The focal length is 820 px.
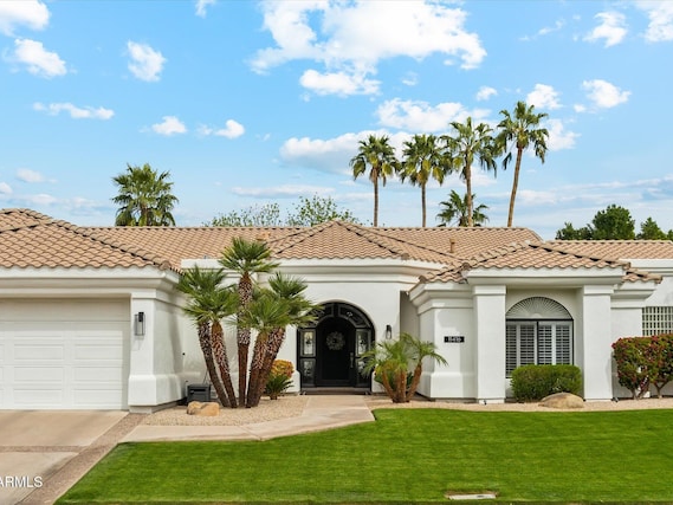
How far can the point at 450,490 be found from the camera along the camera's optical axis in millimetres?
11306

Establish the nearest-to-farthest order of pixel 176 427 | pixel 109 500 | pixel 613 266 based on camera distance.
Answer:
pixel 109 500
pixel 176 427
pixel 613 266

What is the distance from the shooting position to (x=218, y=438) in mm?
14623

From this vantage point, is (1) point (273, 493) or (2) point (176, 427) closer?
(1) point (273, 493)

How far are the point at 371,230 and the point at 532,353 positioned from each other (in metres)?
10.7

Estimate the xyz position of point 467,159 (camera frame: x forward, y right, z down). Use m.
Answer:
(51.88, 8.32, -5.92)

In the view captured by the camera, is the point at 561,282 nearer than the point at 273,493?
No

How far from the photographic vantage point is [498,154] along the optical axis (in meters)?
50.5

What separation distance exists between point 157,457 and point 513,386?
968 cm

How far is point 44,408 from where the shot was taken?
1831 cm

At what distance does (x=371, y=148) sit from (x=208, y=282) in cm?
3716

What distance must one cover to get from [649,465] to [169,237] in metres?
20.0

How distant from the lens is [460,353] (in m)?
20.4

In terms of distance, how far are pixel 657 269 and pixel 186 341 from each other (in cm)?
1452

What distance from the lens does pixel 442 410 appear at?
1766cm

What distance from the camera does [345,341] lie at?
24875 millimetres

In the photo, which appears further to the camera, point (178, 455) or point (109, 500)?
point (178, 455)

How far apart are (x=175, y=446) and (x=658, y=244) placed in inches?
831

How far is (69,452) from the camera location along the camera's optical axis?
14004 millimetres

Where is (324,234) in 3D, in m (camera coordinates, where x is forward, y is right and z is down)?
(25.25, -0.37, -0.55)

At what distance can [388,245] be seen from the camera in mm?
24361

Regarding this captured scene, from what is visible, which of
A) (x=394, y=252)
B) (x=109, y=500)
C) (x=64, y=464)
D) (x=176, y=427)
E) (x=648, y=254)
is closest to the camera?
(x=109, y=500)

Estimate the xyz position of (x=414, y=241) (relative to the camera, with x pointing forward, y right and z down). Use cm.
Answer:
(3000, 286, -39)
